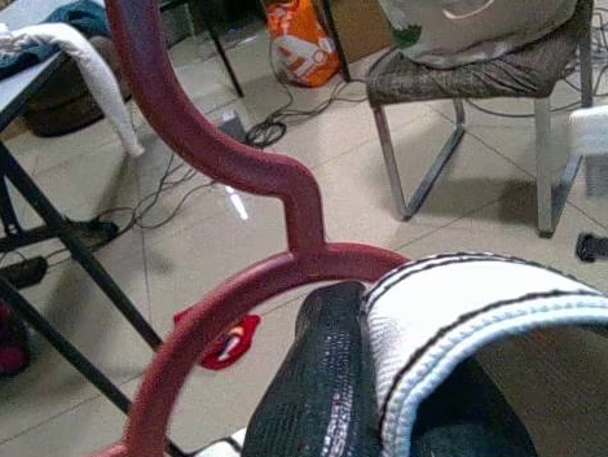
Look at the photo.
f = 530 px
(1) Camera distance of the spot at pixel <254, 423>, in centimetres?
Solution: It's roughly 6.4 cm from the lens.
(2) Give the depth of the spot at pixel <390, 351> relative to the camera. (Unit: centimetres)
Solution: The spot at pixel <390, 351> sits about 6.3 cm away.
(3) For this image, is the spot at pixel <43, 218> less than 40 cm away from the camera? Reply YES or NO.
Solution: NO.
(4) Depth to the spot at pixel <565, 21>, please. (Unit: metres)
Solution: Approximately 1.001 m.
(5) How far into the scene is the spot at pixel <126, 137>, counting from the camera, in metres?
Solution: 1.170 m or so.
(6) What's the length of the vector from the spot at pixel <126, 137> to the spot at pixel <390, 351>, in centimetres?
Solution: ~119.5 cm
